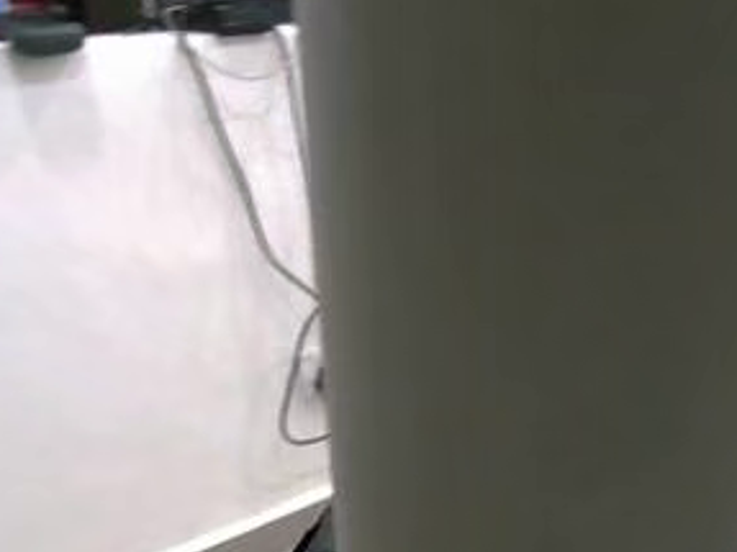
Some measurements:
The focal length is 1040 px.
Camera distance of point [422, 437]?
5.8 centimetres
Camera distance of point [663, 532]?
5.2 centimetres
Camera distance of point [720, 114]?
4.8 centimetres
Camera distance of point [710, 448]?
5.1 centimetres
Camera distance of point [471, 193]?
5.3 centimetres
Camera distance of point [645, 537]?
5.3 centimetres
